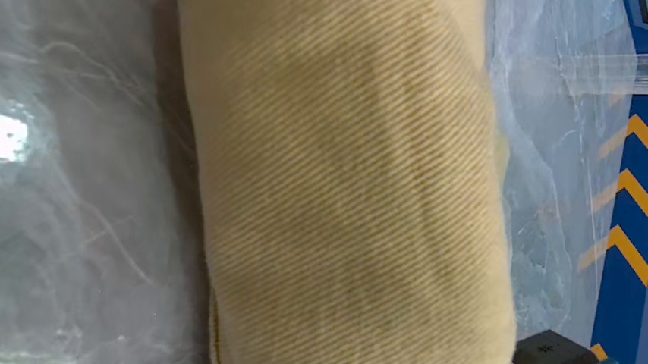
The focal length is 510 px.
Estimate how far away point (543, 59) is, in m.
0.408
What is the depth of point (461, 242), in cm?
11.2
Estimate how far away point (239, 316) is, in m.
0.128
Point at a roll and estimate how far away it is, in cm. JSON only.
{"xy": [347, 175], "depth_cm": 11.3}
